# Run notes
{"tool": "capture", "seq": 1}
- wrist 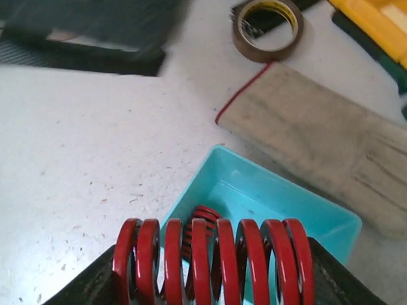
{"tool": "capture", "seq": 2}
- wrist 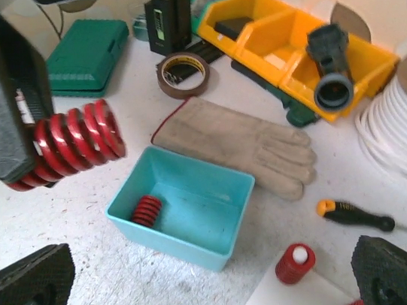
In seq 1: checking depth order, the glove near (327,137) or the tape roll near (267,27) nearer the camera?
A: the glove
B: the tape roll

A

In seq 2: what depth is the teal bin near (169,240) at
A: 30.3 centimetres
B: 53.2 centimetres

A

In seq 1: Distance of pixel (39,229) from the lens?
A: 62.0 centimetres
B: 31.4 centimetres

B

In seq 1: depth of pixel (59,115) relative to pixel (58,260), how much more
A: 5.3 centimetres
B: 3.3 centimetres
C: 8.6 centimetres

C

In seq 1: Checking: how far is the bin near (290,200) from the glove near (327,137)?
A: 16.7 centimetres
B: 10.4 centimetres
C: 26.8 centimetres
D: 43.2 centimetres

B

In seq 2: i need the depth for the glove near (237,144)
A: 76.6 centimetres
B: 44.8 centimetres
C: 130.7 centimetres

B

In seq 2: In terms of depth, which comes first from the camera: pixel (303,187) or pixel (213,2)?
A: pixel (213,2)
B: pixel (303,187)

B

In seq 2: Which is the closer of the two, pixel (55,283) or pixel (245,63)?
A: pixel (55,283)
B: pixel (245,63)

A

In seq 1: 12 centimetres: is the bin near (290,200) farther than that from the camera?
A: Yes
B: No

A

